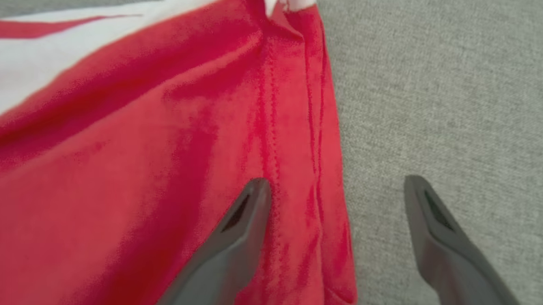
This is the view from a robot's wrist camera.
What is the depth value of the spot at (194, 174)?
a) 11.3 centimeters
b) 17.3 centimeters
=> a) 11.3 centimeters
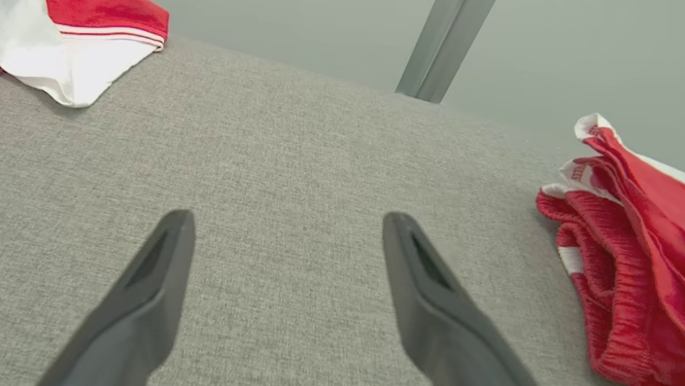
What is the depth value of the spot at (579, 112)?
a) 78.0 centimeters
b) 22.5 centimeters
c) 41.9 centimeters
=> a) 78.0 centimeters
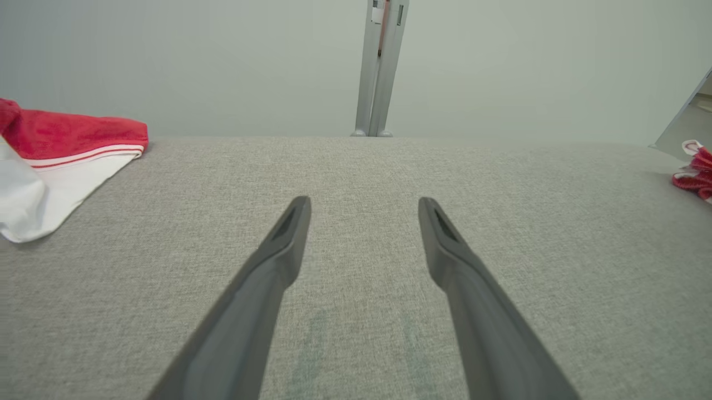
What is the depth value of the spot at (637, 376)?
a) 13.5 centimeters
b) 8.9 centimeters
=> a) 13.5 centimeters
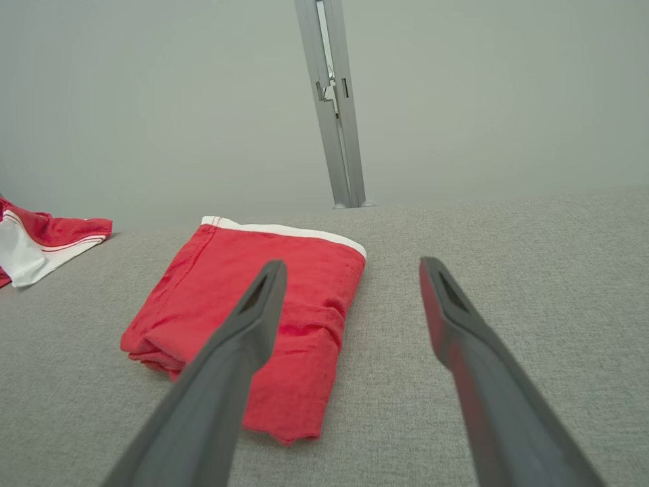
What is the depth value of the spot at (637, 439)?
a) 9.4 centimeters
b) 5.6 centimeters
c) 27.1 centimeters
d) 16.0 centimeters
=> d) 16.0 centimeters
